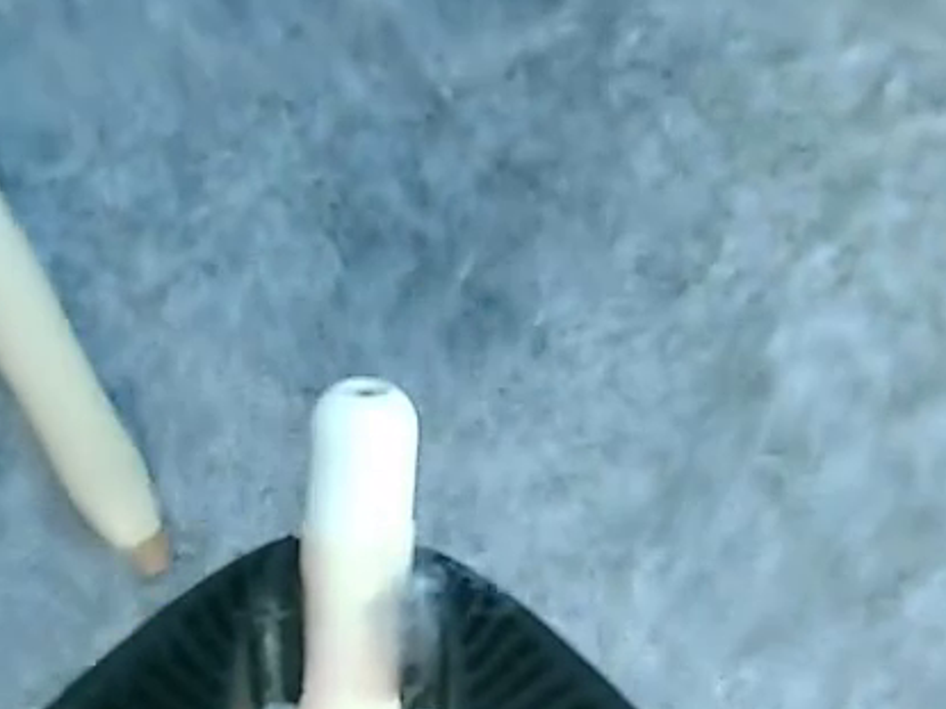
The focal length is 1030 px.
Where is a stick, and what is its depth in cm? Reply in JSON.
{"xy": [365, 425], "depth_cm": 11.3}
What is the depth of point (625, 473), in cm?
15.1
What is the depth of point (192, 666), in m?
0.103
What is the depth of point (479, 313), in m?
0.143
